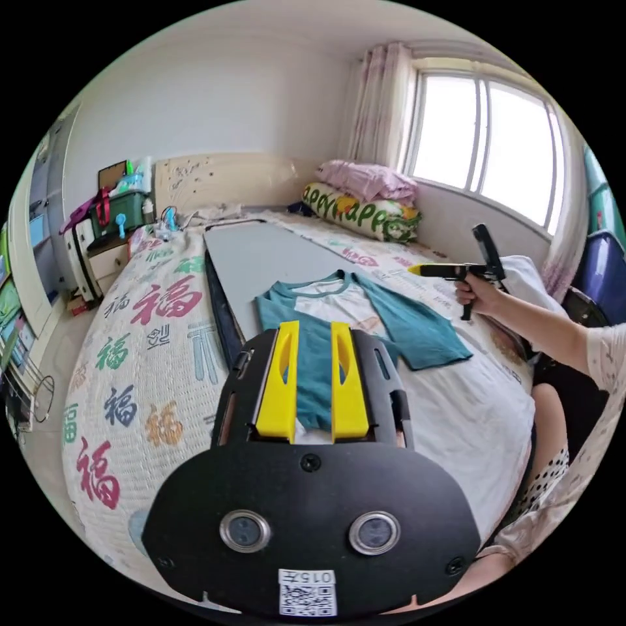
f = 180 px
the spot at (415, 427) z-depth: 26.1 centimetres
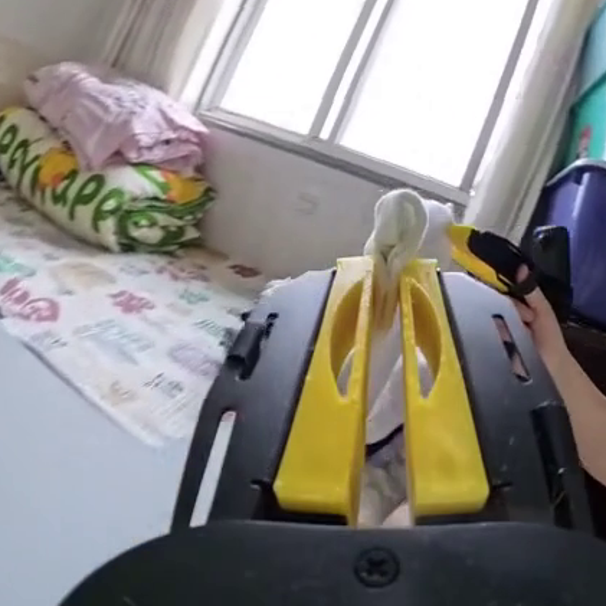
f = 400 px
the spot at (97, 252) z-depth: 152.6 centimetres
